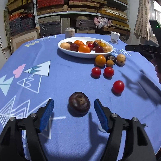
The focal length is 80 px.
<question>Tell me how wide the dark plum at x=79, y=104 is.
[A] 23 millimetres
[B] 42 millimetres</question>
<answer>B</answer>
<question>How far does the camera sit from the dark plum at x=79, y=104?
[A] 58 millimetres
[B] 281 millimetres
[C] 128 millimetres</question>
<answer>C</answer>
